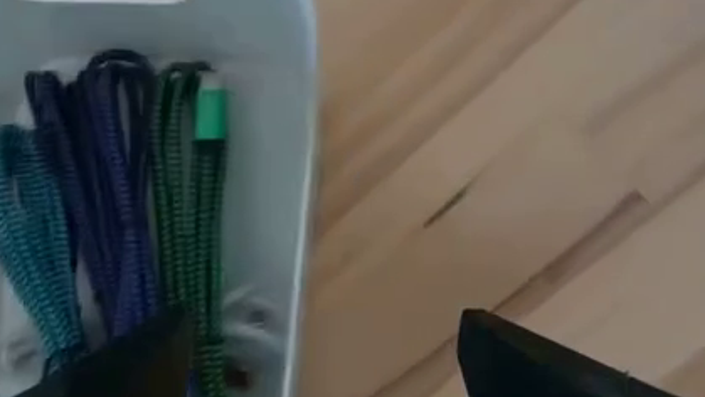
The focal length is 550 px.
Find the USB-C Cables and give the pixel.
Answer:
(106, 222)

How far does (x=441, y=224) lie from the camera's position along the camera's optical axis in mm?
198

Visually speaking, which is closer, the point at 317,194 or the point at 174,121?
the point at 174,121

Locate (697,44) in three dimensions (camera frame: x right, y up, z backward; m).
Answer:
(0.112, 0.050, -0.197)

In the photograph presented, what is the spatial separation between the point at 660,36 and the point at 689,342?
102 mm

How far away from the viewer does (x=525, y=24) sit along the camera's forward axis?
0.20 m

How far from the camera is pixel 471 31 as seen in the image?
20.1 cm

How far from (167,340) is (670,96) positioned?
0.604ft

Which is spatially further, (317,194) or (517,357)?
(317,194)

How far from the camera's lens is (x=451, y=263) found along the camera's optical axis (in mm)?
197

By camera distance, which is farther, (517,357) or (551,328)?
(551,328)

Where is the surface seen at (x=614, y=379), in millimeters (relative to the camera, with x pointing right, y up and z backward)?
(37, -26, -79)

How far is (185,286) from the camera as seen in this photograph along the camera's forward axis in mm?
174

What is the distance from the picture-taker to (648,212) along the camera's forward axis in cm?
19.5

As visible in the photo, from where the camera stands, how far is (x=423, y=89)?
20.1 cm

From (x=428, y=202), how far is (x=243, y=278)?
0.07 meters

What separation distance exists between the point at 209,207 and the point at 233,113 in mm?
35

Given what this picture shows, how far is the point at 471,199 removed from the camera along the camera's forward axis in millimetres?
198
